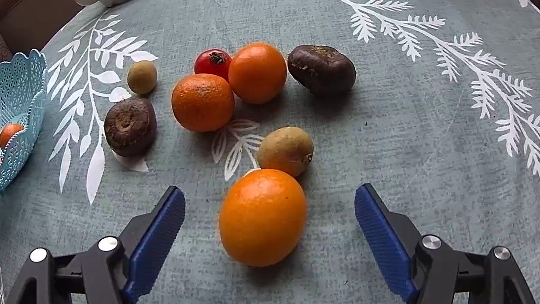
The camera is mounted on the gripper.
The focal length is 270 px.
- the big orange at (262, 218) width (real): 3.6 centimetres
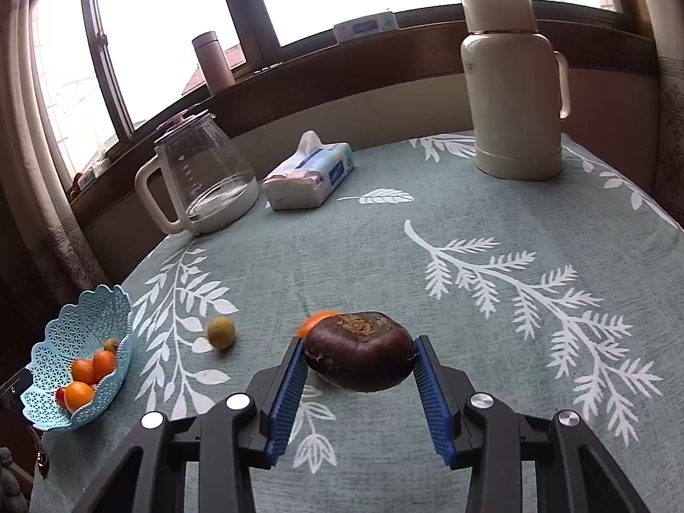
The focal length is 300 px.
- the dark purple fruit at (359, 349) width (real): 4.3 centimetres
